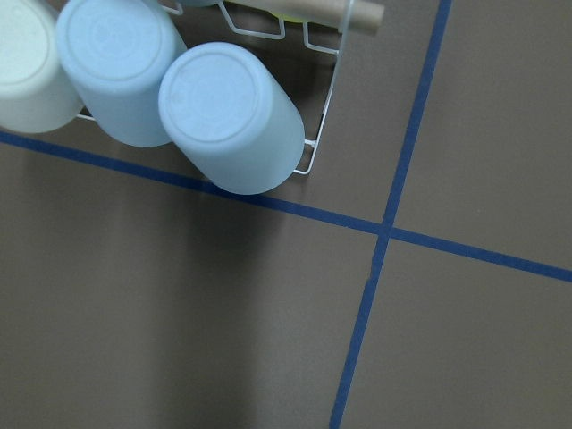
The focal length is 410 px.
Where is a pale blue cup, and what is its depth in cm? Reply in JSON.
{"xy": [227, 113], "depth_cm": 19.2}
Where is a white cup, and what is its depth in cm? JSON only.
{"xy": [40, 100], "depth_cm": 22.1}
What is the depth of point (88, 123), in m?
0.36
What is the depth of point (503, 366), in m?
0.36
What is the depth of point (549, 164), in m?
0.35
